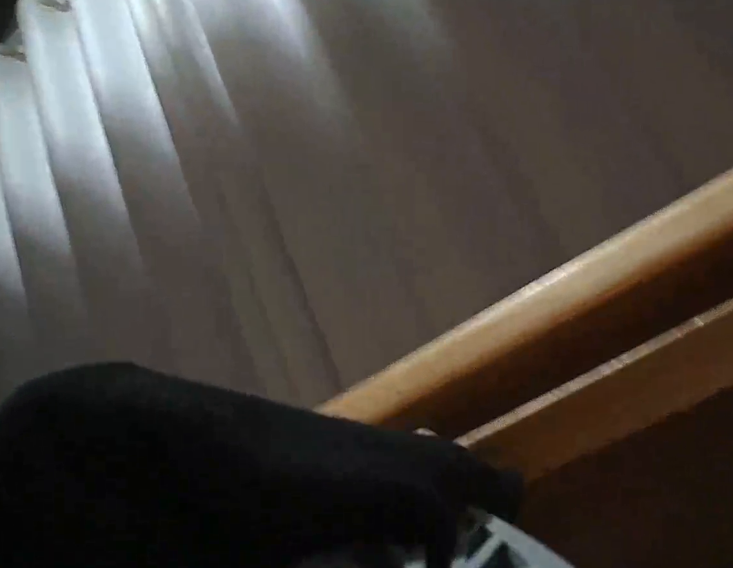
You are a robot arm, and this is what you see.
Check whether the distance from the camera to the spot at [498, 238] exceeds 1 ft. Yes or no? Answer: yes
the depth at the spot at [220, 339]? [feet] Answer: 4 ft
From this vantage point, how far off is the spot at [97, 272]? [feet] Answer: 5 ft
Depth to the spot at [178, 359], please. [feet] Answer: 4 ft
